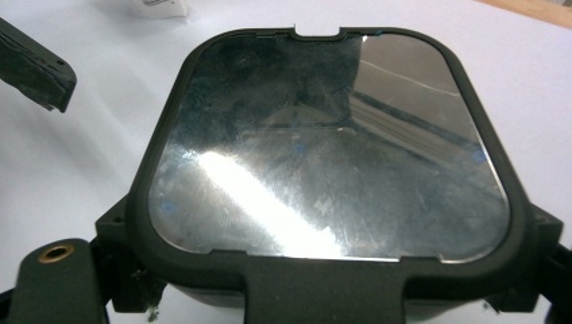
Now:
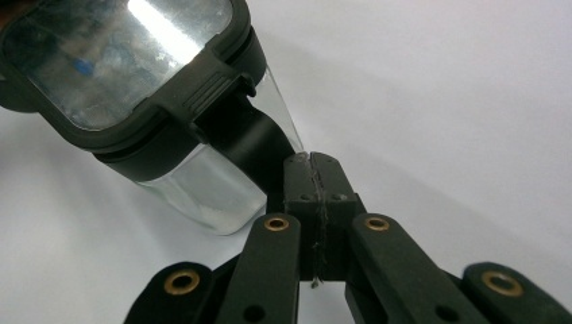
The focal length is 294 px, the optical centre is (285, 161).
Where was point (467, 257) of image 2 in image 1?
out of view
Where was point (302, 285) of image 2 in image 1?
out of view
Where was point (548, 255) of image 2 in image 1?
out of view
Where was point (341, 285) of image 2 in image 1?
out of view
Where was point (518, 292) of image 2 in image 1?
on the gripper
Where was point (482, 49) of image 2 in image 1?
out of view
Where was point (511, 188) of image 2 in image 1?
out of view
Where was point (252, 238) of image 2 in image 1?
on the gripper
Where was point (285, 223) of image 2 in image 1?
on the gripper
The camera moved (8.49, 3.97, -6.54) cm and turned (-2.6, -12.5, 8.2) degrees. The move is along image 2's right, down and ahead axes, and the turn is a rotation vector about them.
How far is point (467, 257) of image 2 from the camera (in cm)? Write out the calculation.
Match in image 1: out of view, so can't triangulate
Estimated depth ≈ 11.9 cm
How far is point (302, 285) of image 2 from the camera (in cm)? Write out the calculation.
Match in image 1: out of view, so can't triangulate
Estimated depth ≈ 12.6 cm
